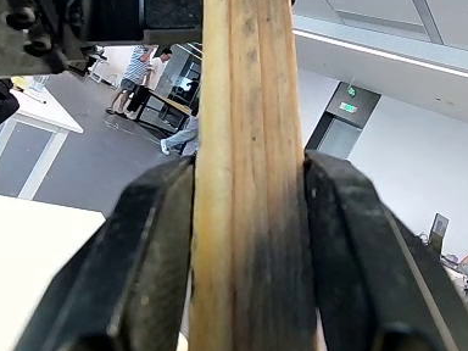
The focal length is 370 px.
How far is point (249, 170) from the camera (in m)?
0.089
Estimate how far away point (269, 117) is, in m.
0.097
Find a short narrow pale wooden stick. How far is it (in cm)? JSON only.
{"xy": [251, 327], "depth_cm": 7.8}
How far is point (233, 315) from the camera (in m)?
0.079
